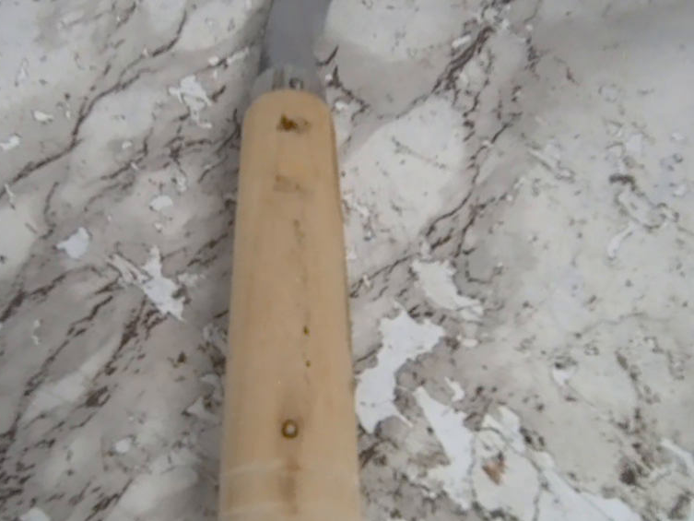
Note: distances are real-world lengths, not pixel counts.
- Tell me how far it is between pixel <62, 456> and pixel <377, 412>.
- 60 mm
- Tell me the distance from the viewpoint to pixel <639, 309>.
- 143 mm
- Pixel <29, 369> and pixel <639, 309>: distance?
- 128 mm
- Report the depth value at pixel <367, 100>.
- 162 mm
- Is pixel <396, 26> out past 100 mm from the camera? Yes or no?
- yes
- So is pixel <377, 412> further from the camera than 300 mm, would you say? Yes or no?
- no
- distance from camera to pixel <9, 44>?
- 153 mm
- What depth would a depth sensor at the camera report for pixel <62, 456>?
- 105 mm
